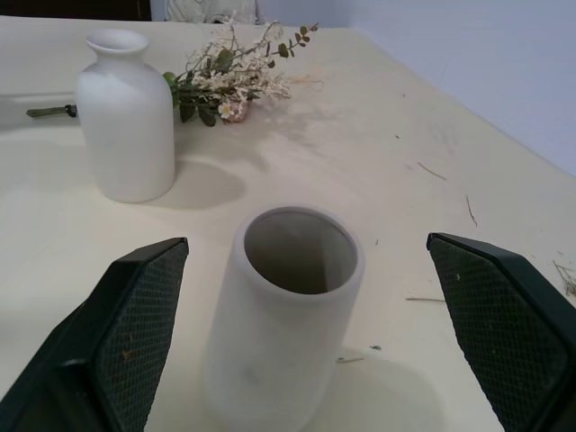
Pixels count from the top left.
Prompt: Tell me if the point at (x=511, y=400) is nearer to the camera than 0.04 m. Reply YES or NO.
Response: NO

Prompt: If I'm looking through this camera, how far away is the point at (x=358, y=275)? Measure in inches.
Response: 5.6 in

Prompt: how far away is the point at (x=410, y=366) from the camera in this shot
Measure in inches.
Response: 10.2 in

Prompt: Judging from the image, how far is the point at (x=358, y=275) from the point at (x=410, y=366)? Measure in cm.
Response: 15.8 cm

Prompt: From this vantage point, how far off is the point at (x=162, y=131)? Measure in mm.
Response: 304 mm

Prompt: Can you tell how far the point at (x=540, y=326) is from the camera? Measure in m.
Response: 0.062 m

